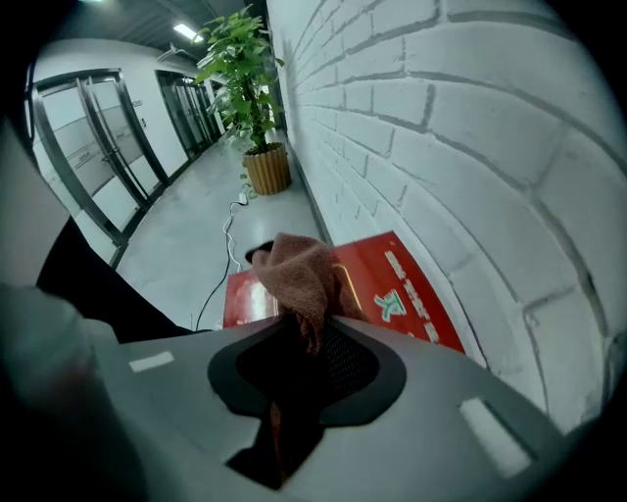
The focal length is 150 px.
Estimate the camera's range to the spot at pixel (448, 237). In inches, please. 4.9
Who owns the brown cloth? The photo doesn't show who owns it, so I can't tell.
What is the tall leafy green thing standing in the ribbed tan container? A potted plant
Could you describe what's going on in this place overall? This is a wide, rounded view down an indoor hallway with a white brick wall on the right and glass doors on the left. A gripper in the foreground is holding a brown cloth above a red box with white lettering. Some greenery and a cable are further along the grey floor.
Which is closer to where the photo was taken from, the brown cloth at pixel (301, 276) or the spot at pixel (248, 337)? spot at pixel (248, 337)
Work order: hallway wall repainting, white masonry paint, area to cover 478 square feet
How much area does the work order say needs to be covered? The work order says 478 square feet needs to be covered.
